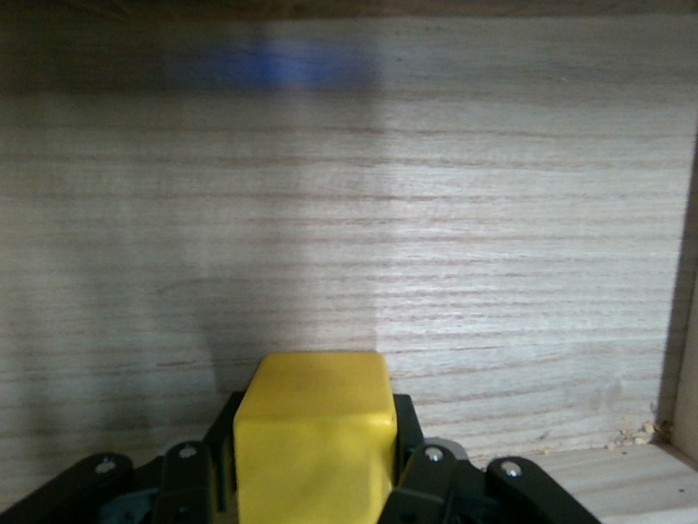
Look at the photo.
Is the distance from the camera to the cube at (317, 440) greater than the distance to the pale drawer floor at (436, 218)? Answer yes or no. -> No.
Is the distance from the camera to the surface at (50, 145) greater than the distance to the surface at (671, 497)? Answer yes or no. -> No.
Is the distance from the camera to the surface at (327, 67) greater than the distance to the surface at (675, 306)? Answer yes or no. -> No.
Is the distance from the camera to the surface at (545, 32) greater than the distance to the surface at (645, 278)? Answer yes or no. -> No.
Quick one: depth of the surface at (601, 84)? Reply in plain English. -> From the viewpoint of this photo, the surface at (601, 84) is 16.2 cm away.
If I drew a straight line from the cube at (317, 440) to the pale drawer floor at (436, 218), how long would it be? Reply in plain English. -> The Euclidean distance from the cube at (317, 440) to the pale drawer floor at (436, 218) measures 9.2 cm.
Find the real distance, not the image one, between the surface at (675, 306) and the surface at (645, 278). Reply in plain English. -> The surface at (675, 306) and the surface at (645, 278) are 2.1 cm apart.
